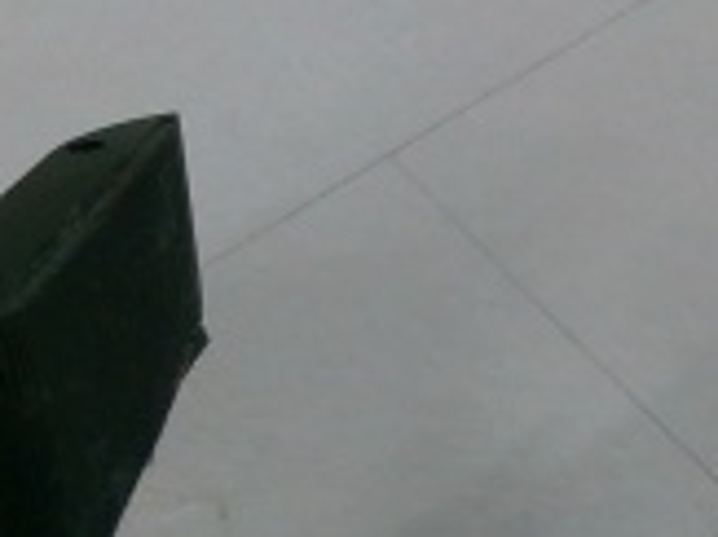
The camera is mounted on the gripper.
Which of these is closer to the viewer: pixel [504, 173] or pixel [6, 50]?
Pixel [504, 173].

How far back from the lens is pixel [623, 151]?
0.177 m.

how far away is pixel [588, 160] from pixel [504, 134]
0.017 m.

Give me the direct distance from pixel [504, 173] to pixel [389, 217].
0.023 m.

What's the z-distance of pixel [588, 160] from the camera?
0.177 m.

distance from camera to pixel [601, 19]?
0.199 m.

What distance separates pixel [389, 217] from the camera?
0.176 m.

